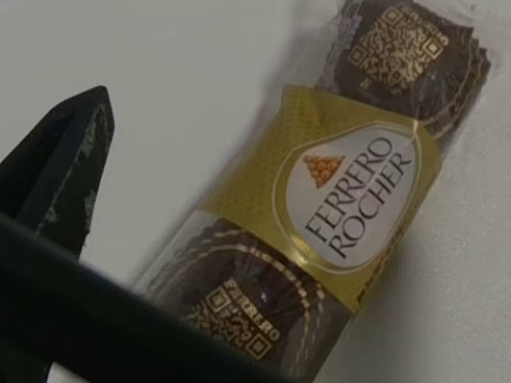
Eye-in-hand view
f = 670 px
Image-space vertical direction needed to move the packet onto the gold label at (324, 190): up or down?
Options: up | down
up

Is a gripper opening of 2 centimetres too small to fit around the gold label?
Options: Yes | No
Yes

